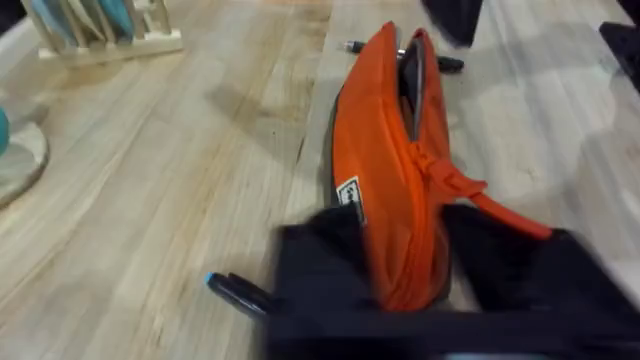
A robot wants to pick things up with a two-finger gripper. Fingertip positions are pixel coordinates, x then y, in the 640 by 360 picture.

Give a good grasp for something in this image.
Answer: [[191, 264], [281, 323]]

